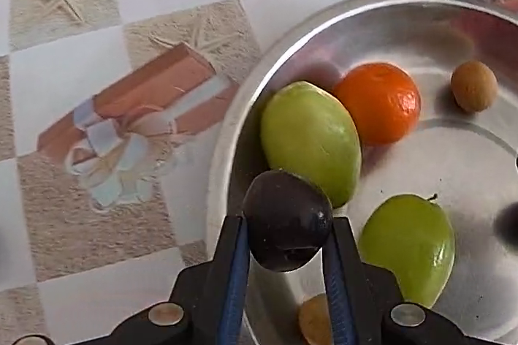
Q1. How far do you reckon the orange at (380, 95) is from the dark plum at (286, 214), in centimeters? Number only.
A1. 9.8

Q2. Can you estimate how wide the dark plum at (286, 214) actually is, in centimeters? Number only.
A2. 2.3

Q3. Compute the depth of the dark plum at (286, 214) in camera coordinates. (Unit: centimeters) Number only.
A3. 10.8

